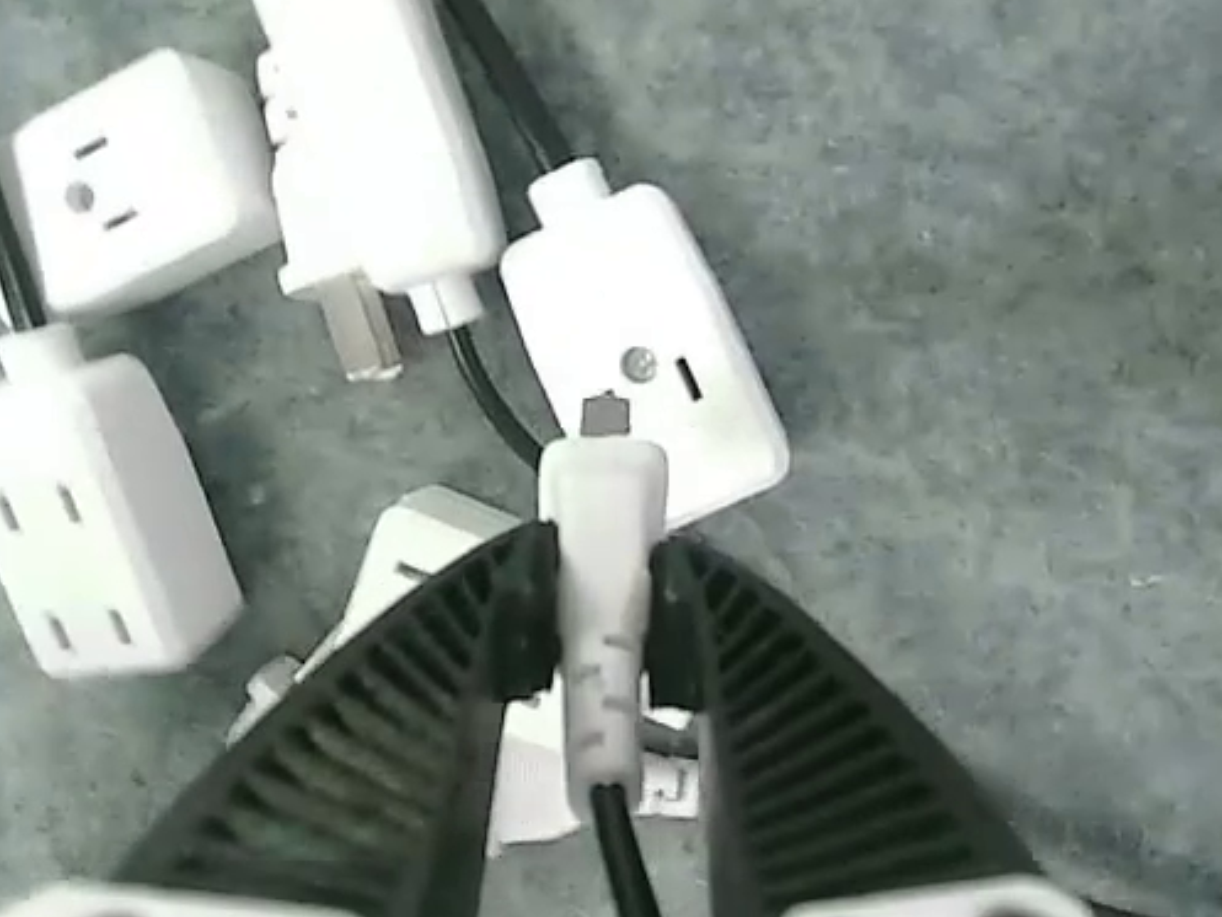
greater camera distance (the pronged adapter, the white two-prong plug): The pronged adapter
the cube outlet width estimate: 46 millimetres
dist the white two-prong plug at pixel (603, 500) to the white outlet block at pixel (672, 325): 44 millimetres
